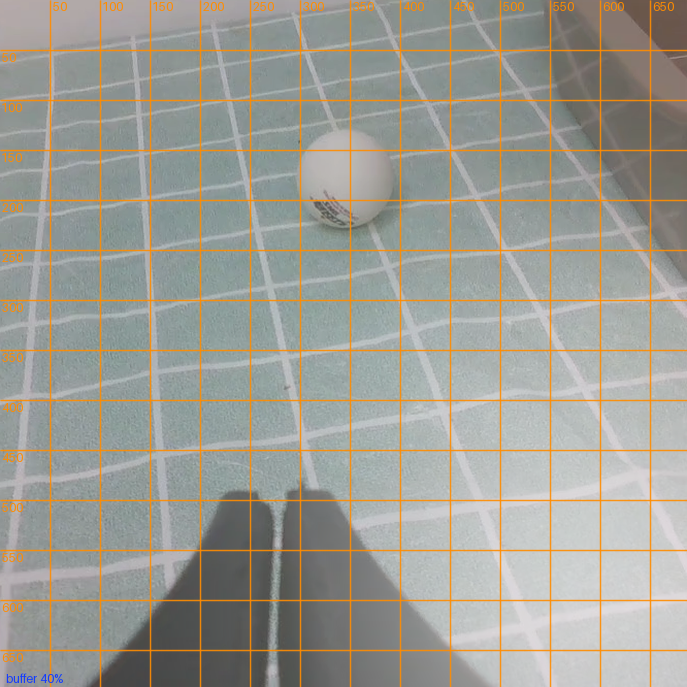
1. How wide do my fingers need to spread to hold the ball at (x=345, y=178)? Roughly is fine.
4 cm
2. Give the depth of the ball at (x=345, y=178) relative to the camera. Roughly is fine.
35 cm
